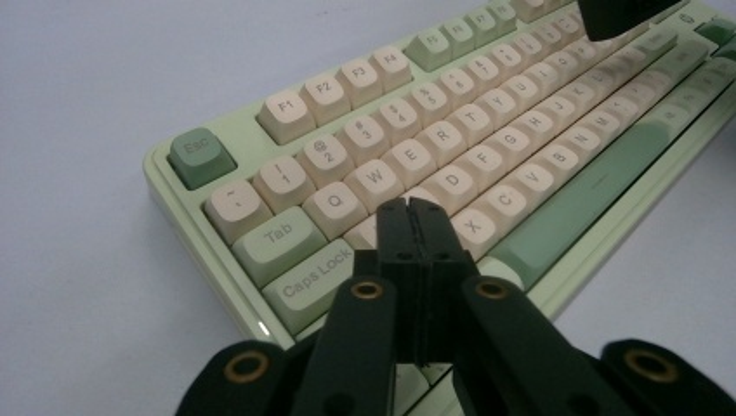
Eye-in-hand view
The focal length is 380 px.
Question: To reach the long green space bar, which vertical direction in the picture must the keyboard at (528, 125) travel?
Answer: down

Question: Measured against the keyboard at (528, 125), does the green Esc key sit left or right in the frame?
Answer: left

Question: Is the green Esc key narrow enough to fit in a gripper that opens to 2 inches?
Answer: Yes

Question: Moving the long green space bar toward the green Esc key: up or down, as seen in the picture?
Answer: up

